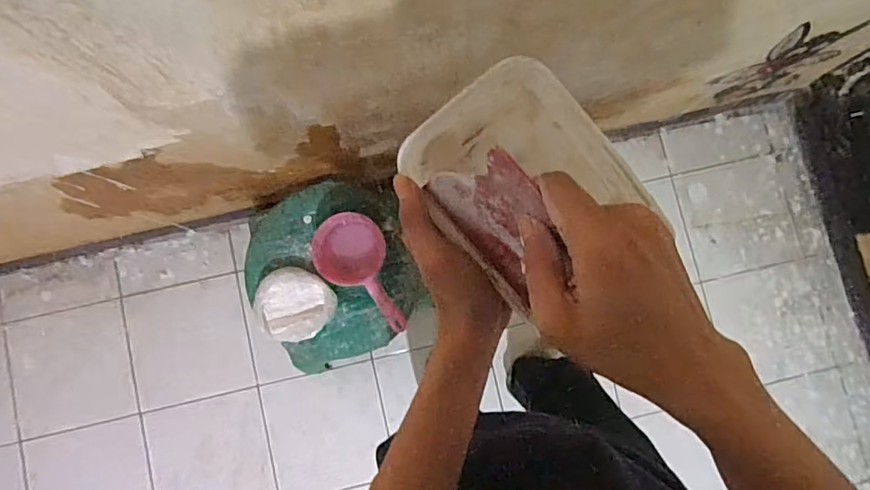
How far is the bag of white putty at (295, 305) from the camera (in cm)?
110.8
